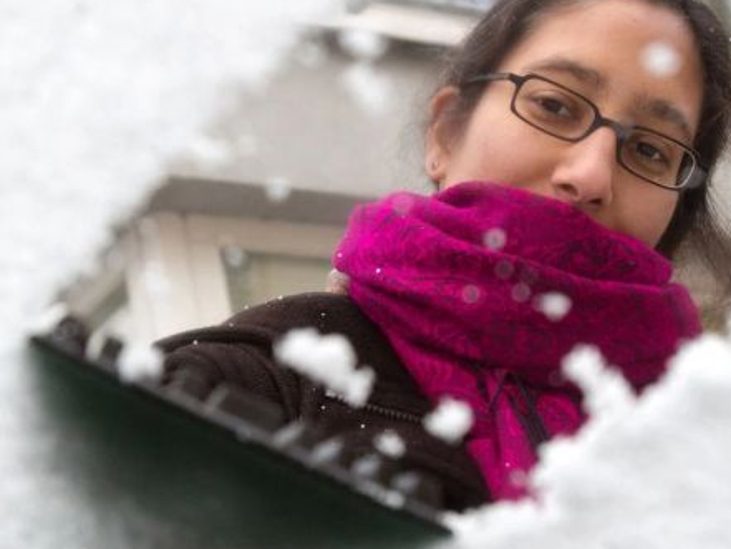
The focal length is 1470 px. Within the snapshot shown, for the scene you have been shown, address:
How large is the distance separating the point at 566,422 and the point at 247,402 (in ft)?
1.04

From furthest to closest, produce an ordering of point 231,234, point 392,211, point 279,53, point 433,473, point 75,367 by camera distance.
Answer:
1. point 231,234
2. point 392,211
3. point 433,473
4. point 279,53
5. point 75,367

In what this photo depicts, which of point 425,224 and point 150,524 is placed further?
point 425,224

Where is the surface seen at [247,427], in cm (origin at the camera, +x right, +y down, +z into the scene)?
(-2, 2, 21)

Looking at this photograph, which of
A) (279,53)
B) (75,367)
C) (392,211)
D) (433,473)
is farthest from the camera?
(392,211)

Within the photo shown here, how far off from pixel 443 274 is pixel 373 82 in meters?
0.60

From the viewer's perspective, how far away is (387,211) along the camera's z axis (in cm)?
55

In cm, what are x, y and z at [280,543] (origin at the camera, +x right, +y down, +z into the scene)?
(-1, 4, 23)

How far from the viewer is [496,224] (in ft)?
1.65

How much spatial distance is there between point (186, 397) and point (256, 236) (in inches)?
33.6

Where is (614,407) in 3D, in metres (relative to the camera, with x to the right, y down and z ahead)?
(0.04, 0.02, 0.24)

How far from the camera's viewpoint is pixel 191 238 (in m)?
0.93

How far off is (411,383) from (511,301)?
1.8 inches

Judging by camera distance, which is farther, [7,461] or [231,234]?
[231,234]

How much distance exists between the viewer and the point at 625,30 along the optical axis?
1.76 feet

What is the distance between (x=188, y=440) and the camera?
0.72 ft

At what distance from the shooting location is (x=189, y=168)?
0.91 metres

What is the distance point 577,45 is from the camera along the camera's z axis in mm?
526

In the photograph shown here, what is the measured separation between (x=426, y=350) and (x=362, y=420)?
0.15ft

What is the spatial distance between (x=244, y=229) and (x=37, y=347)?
82 cm

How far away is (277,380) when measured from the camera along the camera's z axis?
1.59ft

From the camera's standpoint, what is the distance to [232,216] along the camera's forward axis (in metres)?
1.00

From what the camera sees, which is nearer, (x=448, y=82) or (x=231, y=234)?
(x=448, y=82)
